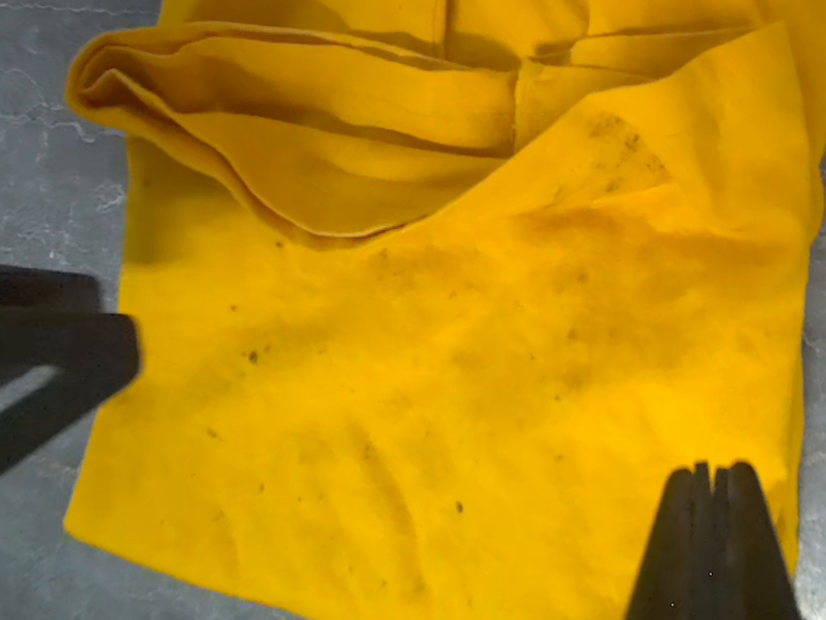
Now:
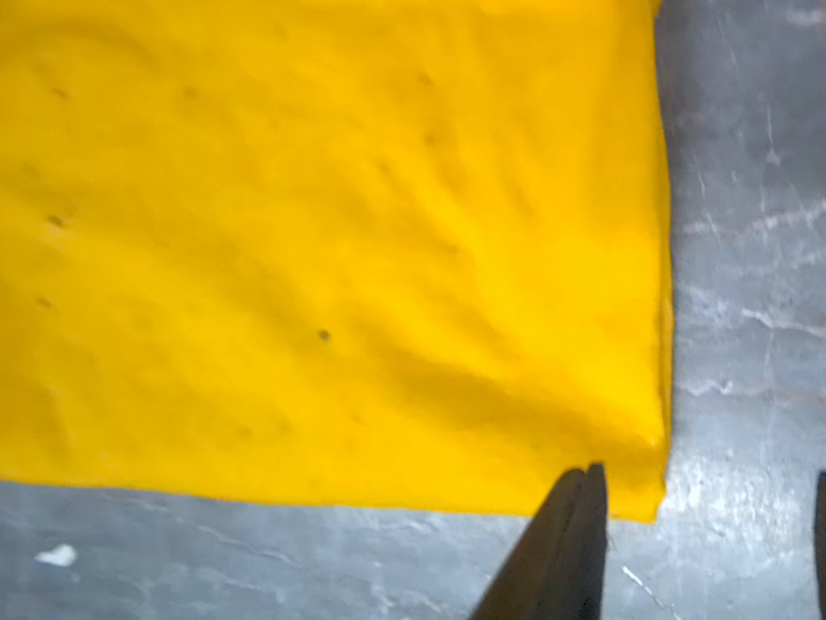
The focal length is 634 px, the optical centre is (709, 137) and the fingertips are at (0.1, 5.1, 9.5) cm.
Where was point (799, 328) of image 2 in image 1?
out of view
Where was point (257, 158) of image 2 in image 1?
[431, 324]
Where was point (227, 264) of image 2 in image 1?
[386, 417]
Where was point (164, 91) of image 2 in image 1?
[366, 254]
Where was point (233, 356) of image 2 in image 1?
[380, 505]
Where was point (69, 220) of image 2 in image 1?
[264, 356]
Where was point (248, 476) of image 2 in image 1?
out of view
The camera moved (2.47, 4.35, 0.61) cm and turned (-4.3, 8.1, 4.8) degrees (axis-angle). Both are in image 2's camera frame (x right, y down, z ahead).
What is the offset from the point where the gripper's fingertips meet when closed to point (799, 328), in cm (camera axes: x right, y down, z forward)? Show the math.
Same point in image 1: out of view, so can't triangulate
Depth ≈ 17.8 cm
Right of the camera ≈ 2.5 cm
Down from the camera ≈ 5.0 cm
From the fingertips = (right, down, depth) - fingertips = (2.5, 5.0, 17.8) - (0.1, 5.1, 9.5) = (2.4, -0.1, 8.3) cm
Between the fingers? no
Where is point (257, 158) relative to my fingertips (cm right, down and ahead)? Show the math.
Same point in image 1: (431, 324)
Lens distortion: small
With the camera's turn undone = (431, 324) rotated by (4.3, -8.1, -4.8) degrees = (340, 313)
Disparity in y = 313 - 158 = 155 px
Pixels from centre = 313 - 137 = 176 px
Depth = (focal length · move down - pixels from centre · move ahead) / disparity = (634 · 4.35 - 176 · 0.61) / 155 = (2757.9 - 107.36) / 155 = 2650.54 / 155 = 17.1 cm
Right of the camera = (x - centre x) · depth / focal length = (257 - 709) · 17.1 / 634 = -12.2 cm
Down from the camera = (y - centre y) · depth / focal length = (158 - 137) · 17.1 / 634 = 0.6 cm
From the fingertips = (right, down, depth) - fingertips = (-12.2, 0.6, 17.1) - (0.1, 5.1, 9.5) = (-12.3, -4.5, 7.6) cm
Between the fingers? no
